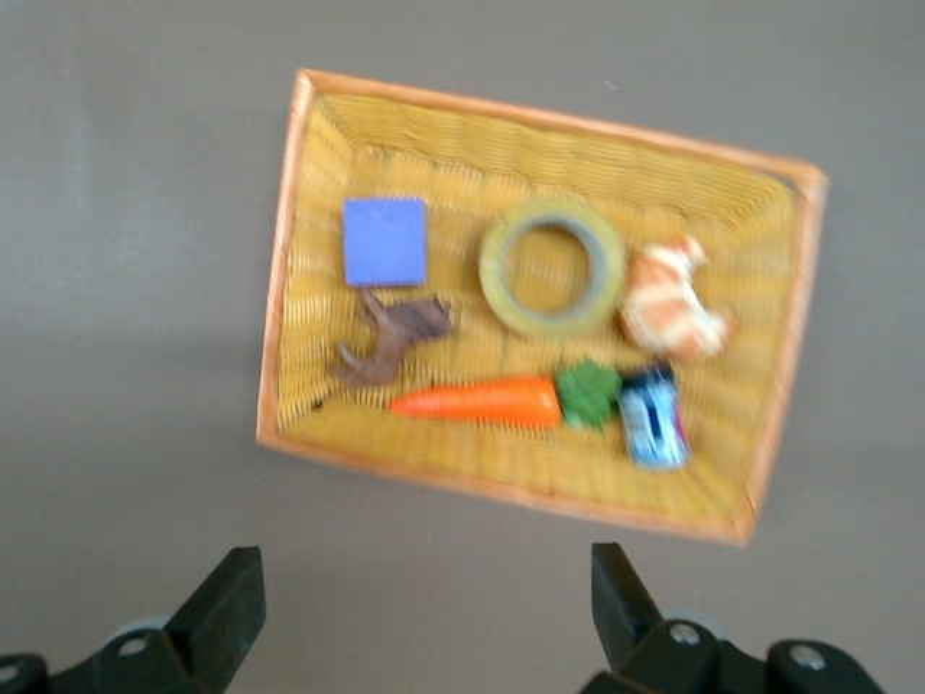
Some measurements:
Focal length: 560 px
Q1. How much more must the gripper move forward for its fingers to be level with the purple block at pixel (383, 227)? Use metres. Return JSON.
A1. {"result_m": 0.267}

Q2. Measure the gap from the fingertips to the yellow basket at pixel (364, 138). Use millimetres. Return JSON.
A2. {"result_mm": 371}

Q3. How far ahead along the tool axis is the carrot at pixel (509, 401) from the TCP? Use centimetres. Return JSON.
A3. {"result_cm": 29.3}

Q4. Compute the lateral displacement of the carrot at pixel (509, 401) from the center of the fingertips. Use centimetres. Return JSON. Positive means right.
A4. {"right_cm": 4.9}

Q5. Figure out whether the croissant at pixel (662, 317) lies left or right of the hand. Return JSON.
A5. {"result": "right"}

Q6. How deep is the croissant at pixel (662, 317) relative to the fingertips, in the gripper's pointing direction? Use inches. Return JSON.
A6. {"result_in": 10.8}

